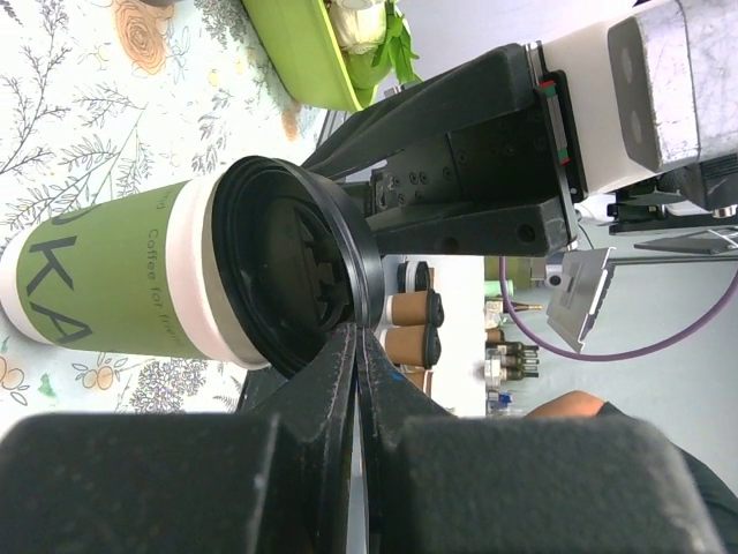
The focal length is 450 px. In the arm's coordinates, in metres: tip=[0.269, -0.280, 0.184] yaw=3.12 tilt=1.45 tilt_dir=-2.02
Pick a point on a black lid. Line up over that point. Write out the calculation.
Black lid: pixel (293, 242)
Where the gripper would land: (256, 339)
Error right in the image ≈ -0.008 m (as if seen from straight overhead; perspective puts the point's pixel right of the landing spot)
Error up in the image ≈ 0.032 m
Image right, in the arm's axes = (cos(yaw), sin(yaw)) = (cos(3.12), sin(3.12)) = (-1.000, 0.022)
Image up, in the arm's axes = (-sin(yaw), cos(yaw)) = (-0.022, -1.000)
Move = error right × image right + error up × image up = -0.008 × (-1.000, 0.022) + 0.032 × (-0.022, -1.000) = (0.007, -0.032) m
Goal = tip + move = (0.269, -0.280) + (0.007, -0.032) = (0.276, -0.312) m
Distance to move = √(0.007² + (-0.032)²) = 0.033 m
Lined up before the move (within 0.02 m)? 0.033 ≥ 0.02, so no
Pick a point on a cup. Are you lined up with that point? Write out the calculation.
Cup: pixel (239, 266)
Where the gripper would land: (256, 339)
Error right in the image ≈ -0.011 m
Error up in the image ≈ 0.024 m
Image right, in the arm's axes = (cos(yaw), sin(yaw)) = (cos(3.12), sin(3.12)) = (-1.000, 0.022)
Image up, in the arm's axes = (-sin(yaw), cos(yaw)) = (-0.022, -1.000)
Move = error right × image right + error up × image up = -0.011 × (-1.000, 0.022) + 0.024 × (-0.022, -1.000) = (0.010, -0.024) m
Goal = tip + move = (0.269, -0.280) + (0.010, -0.024) = (0.279, -0.304) m
Distance to move = √(0.010² + (-0.024)²) = 0.026 m
Lined up (within 0.02 m)? 0.026 ≥ 0.02, so no
